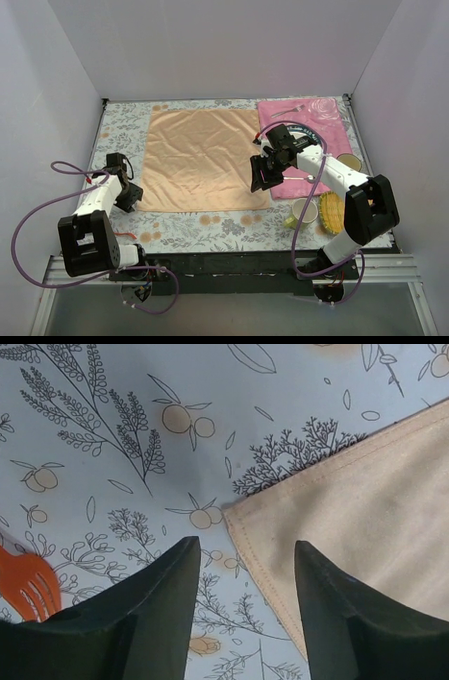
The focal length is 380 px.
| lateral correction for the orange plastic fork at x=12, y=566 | left |
